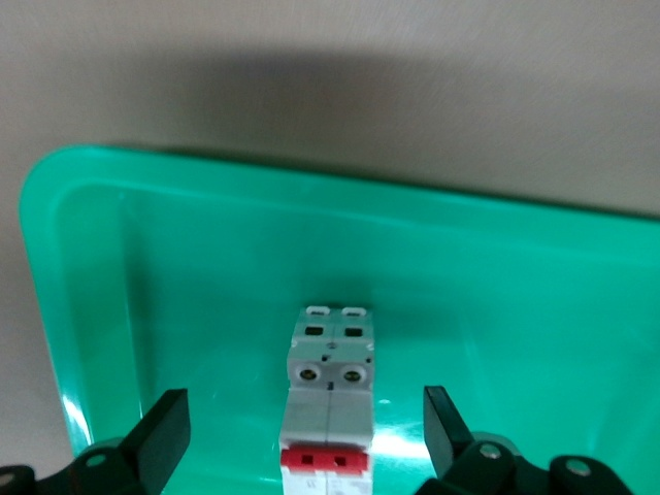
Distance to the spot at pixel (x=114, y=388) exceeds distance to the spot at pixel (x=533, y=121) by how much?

5.7cm.

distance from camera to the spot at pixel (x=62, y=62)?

15.9cm.

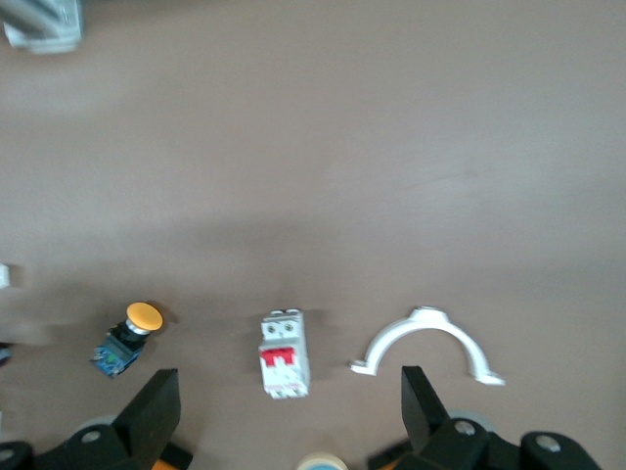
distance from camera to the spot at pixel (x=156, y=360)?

42.7cm.

